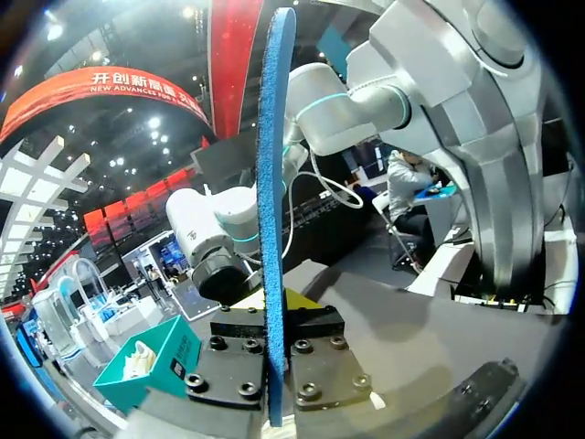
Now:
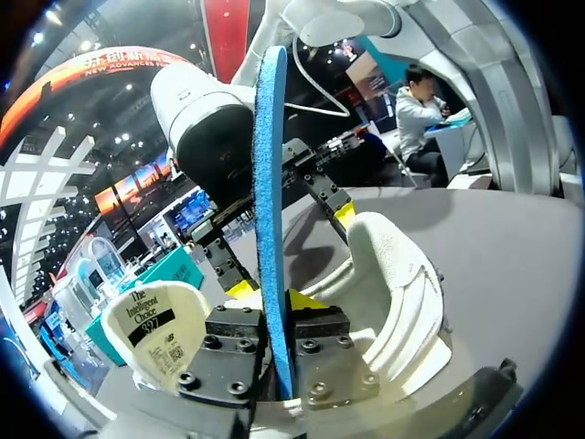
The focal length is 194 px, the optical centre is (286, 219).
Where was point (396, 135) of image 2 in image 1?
[385, 195]
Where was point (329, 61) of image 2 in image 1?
hidden
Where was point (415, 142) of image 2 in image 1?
[404, 204]
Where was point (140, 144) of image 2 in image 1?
[133, 171]
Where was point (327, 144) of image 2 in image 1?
[318, 196]
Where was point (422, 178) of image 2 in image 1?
[409, 239]
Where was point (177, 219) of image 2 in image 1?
[163, 253]
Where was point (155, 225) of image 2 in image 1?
[140, 254]
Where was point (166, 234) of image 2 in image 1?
[151, 266]
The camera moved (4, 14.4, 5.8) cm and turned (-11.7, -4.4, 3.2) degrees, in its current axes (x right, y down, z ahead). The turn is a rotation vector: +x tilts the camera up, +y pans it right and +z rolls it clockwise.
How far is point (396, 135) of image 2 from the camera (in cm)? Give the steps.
Match in image 1: (385, 195)
Lens distortion: too large to triangulate
Depth ~ 140.8 cm
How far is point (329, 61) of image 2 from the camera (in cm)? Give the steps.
Match in image 1: hidden, so can't triangulate
Depth ~ 303.7 cm
